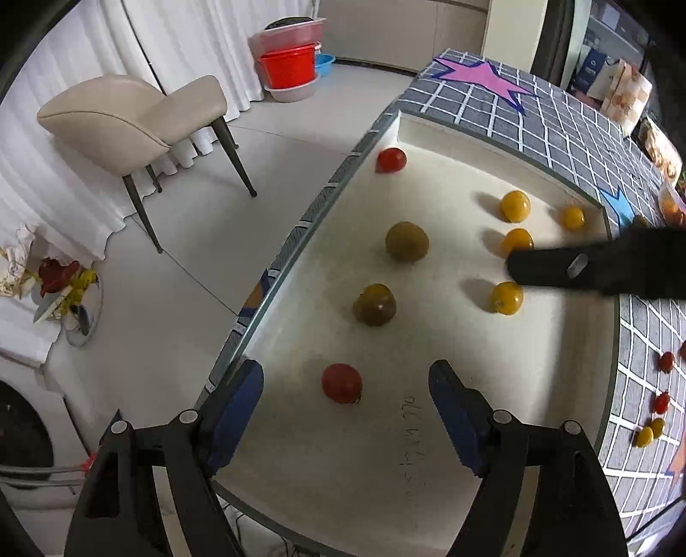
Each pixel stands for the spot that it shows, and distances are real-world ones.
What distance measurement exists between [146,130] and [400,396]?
828mm

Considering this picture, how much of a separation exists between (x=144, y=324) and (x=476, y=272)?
1.02 m

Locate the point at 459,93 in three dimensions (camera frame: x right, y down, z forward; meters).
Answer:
(0.155, -0.271, 0.259)

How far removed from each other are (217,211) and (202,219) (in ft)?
0.24

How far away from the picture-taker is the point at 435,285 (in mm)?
152

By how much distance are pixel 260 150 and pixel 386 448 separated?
1237 millimetres

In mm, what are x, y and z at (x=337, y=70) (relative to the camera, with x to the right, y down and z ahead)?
(-58, -1554, 1365)

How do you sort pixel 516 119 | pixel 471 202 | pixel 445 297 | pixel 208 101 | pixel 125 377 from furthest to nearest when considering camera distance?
pixel 125 377, pixel 208 101, pixel 516 119, pixel 471 202, pixel 445 297

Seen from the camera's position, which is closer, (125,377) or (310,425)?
(310,425)

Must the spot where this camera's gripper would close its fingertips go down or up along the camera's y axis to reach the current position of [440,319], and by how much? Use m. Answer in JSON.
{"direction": "up", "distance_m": 0.020}

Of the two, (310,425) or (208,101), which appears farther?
(208,101)

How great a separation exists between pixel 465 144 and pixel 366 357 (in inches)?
7.42

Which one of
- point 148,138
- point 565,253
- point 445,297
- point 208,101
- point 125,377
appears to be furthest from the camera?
point 125,377

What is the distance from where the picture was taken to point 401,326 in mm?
144

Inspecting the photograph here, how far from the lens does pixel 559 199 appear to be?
6.60 inches

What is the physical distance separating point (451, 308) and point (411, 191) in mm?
93

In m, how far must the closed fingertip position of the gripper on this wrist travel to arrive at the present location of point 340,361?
0.008

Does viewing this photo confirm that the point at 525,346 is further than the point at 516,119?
No

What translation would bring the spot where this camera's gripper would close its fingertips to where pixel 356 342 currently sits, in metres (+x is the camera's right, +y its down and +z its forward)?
(0.006, -0.008, 0.011)

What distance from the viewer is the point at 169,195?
98.9cm

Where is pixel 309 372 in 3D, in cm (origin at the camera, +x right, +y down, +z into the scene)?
(-2.0, 4.3, 13.7)

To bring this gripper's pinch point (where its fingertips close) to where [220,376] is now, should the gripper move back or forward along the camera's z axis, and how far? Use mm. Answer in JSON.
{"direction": "back", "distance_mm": 19}

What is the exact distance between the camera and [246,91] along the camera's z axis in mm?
1133

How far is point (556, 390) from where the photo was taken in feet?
0.40

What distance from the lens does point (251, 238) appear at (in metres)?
0.84

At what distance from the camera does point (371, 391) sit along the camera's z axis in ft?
0.43

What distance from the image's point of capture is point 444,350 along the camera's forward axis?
0.449 feet
